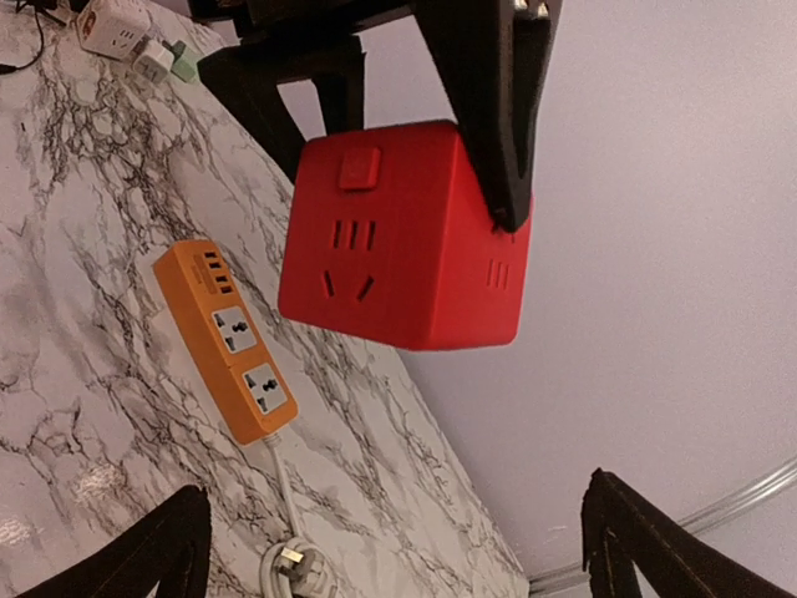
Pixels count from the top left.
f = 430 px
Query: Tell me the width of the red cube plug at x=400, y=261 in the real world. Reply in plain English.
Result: A grasp on the red cube plug at x=400, y=261 requires a jaw opening of about 3.0 in.
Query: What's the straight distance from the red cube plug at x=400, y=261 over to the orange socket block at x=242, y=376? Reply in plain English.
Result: A string stretched from the red cube plug at x=400, y=261 to the orange socket block at x=242, y=376 would measure 8.8 in.
